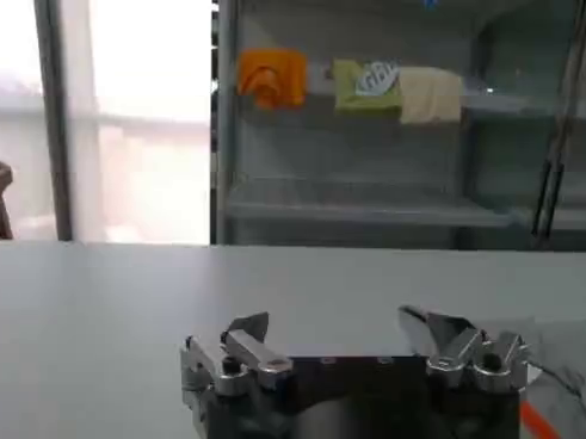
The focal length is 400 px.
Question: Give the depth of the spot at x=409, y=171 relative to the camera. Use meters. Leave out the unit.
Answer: 1.549

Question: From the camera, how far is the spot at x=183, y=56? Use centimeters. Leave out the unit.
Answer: 160.9

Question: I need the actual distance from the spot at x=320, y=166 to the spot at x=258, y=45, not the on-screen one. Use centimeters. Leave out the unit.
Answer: 48.5

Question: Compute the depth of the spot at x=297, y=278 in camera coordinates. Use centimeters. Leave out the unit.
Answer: 51.0

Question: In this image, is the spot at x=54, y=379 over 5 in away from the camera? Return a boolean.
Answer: True

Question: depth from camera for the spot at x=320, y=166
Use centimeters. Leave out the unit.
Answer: 152.3

